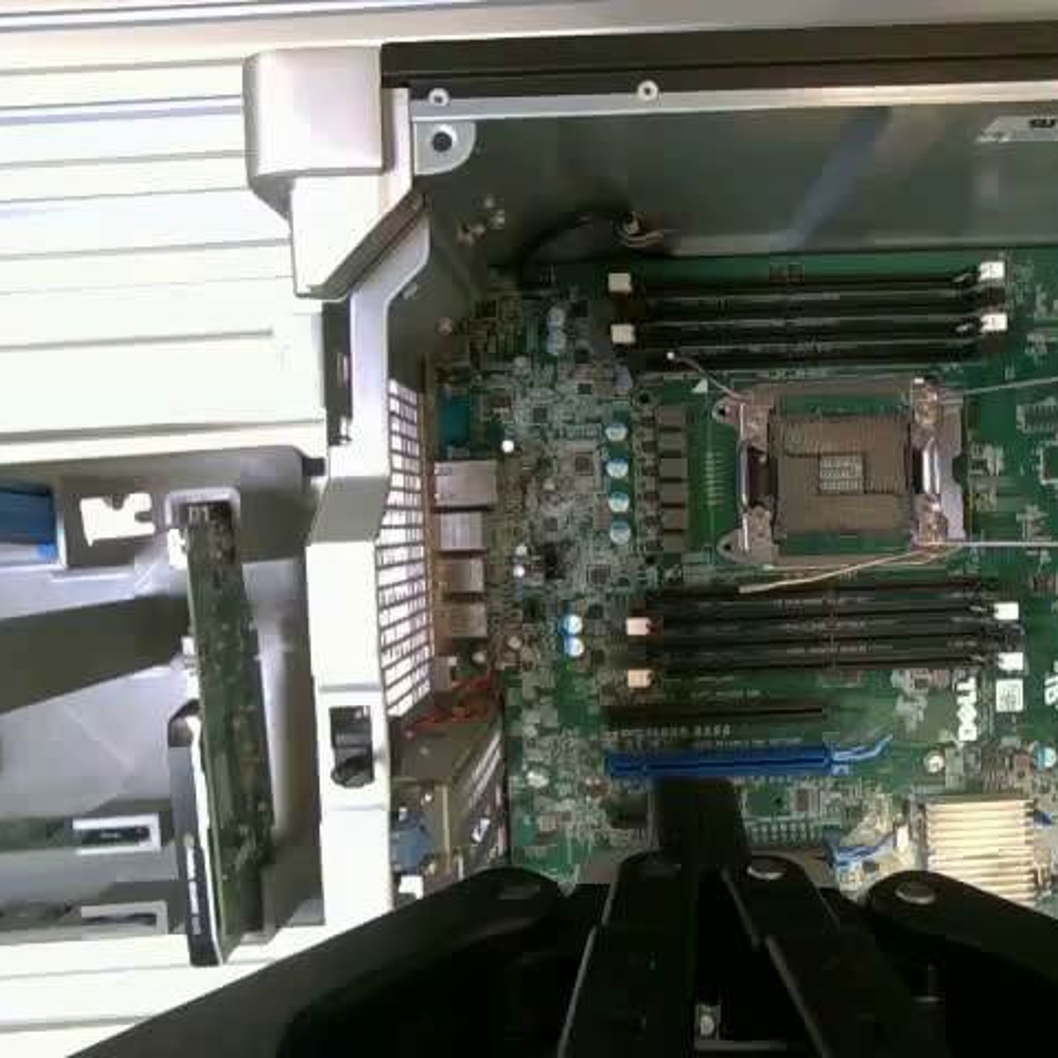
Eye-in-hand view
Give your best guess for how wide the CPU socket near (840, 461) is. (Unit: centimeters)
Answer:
8.4
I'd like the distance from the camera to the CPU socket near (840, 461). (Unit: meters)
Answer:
0.355
